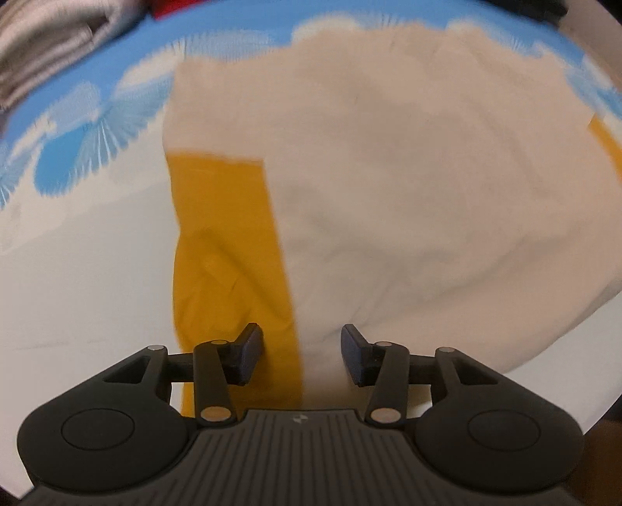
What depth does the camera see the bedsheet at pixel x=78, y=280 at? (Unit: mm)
approximately 226 millimeters
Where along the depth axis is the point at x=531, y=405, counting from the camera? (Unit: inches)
approximately 2 inches
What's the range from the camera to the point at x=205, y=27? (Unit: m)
approximately 0.42 meters
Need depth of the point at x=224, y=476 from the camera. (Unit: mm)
approximately 41 millimeters
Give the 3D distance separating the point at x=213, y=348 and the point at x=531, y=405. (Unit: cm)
approximately 10 centimeters
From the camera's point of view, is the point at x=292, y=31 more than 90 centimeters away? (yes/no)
no
